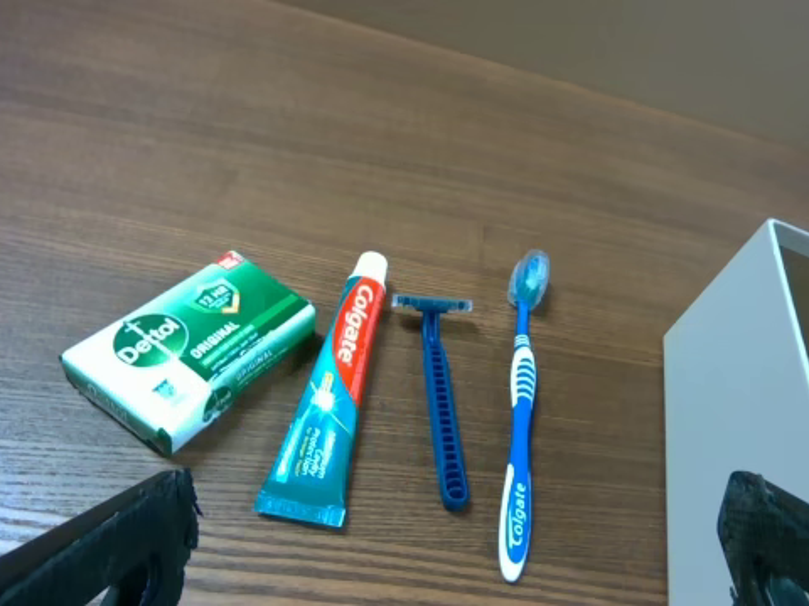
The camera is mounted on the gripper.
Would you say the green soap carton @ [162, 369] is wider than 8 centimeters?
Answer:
no
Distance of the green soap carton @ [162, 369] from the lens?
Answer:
roughly 21.3 centimeters
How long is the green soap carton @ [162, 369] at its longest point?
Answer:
roughly 8.5 centimeters
